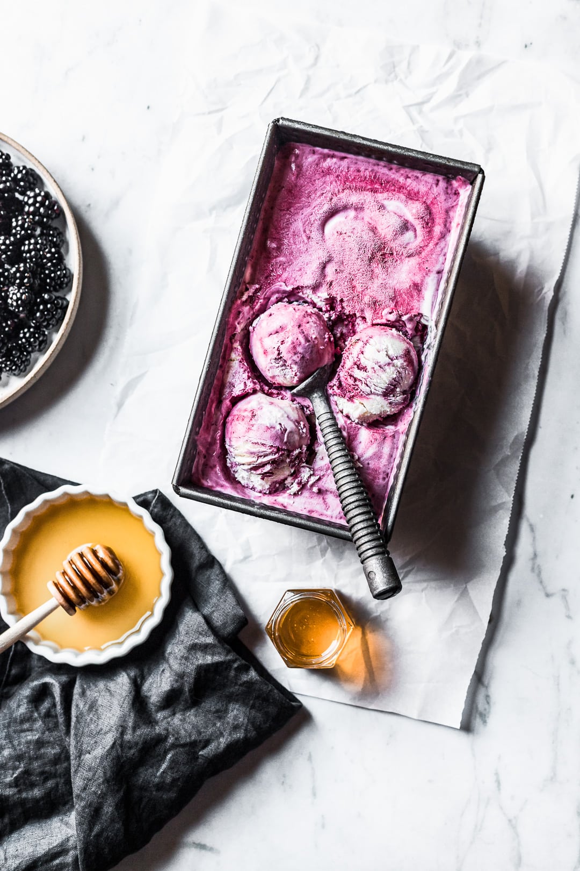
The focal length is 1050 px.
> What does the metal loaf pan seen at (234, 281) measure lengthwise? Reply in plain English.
That's around 23.2 cm.
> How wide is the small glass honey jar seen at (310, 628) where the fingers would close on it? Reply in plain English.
5.2 cm wide.
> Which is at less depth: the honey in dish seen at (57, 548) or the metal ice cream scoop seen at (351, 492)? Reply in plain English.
The metal ice cream scoop.
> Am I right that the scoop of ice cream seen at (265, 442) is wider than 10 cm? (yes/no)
no
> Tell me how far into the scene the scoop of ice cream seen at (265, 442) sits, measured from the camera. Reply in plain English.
Around 62.5 cm.
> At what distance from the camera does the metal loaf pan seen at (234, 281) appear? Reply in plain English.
Close to 63.2 cm.
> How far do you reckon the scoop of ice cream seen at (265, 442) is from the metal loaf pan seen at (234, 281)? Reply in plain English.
approx 9.8 cm
